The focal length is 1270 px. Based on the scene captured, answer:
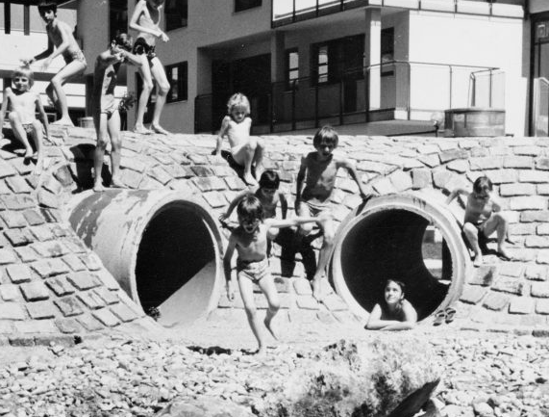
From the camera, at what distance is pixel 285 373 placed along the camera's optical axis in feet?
47.9

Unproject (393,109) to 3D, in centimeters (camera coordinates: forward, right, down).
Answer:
(2946, 277, -230)

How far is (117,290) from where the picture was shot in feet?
57.0

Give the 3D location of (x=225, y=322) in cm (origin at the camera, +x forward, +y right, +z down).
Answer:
(1830, -71, 163)

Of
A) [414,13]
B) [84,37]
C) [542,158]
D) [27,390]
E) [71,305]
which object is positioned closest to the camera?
[27,390]

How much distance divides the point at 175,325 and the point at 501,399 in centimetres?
525

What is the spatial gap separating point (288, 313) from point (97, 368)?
15.7 ft

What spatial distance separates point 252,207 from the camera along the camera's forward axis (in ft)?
47.5

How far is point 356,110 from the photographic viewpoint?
3073 centimetres

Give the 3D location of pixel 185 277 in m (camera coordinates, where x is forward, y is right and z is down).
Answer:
(19.36, -1.36, 1.05)

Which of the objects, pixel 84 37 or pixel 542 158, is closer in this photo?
pixel 542 158

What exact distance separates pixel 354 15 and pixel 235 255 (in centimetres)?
1423

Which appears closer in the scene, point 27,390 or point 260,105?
point 27,390

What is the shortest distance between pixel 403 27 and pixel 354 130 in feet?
9.08

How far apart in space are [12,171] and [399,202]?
591cm

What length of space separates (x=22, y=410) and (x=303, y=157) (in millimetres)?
8140

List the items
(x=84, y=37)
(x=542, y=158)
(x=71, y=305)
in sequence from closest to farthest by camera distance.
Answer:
(x=71, y=305)
(x=542, y=158)
(x=84, y=37)

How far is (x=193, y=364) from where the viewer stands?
1517 cm

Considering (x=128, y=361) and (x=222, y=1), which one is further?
(x=222, y=1)

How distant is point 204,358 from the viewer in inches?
610

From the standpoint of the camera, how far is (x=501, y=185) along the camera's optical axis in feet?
69.7

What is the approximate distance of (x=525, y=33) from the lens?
104 feet

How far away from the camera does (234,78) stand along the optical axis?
119 ft
